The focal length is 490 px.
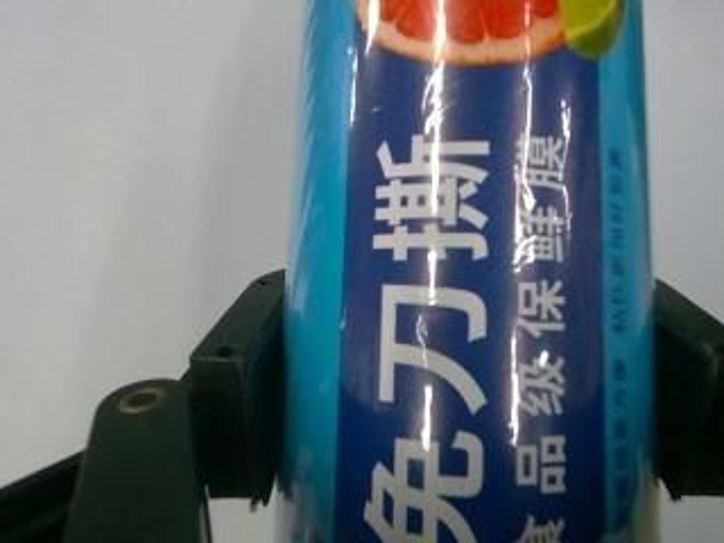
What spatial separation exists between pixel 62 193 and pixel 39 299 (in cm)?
5.3

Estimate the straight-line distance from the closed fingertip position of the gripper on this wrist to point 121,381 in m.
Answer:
0.168

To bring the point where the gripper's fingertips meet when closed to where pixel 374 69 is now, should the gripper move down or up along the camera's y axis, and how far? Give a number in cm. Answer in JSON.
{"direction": "up", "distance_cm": 3.6}

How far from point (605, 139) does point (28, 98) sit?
0.982 feet

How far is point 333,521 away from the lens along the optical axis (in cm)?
6.5

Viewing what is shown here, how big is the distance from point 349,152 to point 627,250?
4.1cm

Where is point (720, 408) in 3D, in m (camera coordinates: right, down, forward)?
(0.051, 0.019, 0.065)

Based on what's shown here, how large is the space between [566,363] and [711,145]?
182mm

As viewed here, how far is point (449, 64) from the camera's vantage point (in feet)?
0.214

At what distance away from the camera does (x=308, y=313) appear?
0.072m

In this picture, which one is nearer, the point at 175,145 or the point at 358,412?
the point at 358,412

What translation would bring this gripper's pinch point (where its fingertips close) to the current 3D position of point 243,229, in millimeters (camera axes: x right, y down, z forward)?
(-71, -26, 111)

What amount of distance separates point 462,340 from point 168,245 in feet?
0.649

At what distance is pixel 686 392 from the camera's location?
0.069 m

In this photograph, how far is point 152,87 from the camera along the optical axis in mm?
253

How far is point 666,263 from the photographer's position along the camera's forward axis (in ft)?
0.594

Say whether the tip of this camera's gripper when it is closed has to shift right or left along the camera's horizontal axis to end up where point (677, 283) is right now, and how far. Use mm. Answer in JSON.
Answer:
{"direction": "right", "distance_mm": 102}

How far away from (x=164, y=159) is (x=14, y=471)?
15.1 centimetres

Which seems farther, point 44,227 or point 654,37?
point 44,227

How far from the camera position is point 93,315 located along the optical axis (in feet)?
0.758

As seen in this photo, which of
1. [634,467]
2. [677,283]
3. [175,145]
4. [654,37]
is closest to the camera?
[634,467]

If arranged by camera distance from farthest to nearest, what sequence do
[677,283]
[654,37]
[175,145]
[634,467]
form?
1. [175,145]
2. [654,37]
3. [677,283]
4. [634,467]

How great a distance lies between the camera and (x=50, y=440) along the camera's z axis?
8.73 inches

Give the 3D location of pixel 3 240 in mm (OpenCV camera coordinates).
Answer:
(-173, -15, 252)

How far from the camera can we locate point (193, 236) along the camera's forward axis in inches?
9.00

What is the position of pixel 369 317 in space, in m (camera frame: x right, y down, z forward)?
(0.001, 0.006, 0.065)
